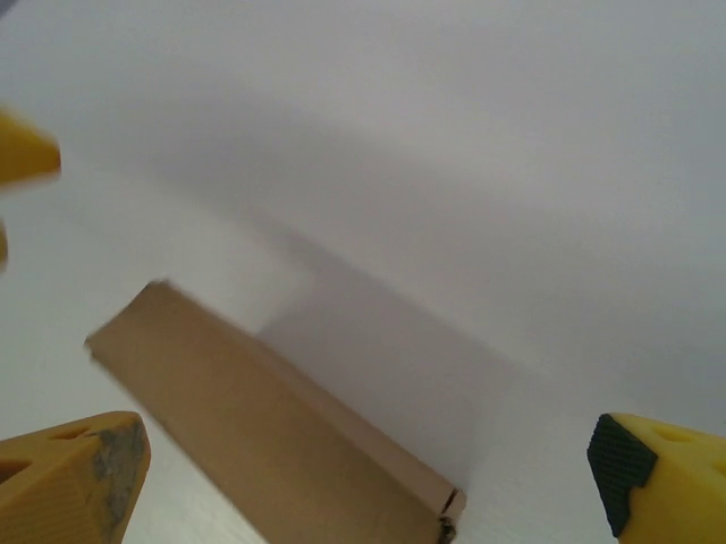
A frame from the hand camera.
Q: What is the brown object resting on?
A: It is resting on a plain white surface.
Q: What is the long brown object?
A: A cardboard box
Q: In terms of depth, which comes first from the camera: the paper box near x=261, y=442 or the spot at pixel x=563, y=132?
A: The closer one is the paper box near x=261, y=442.
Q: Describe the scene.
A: A brown cardboard box lies at an angle on a plain white surface, with a soft shadow beside it. Yellow gripper fingers with dark tips show at the lower left and lower right edges. Another blurry yellow shape is at the upper left edge.
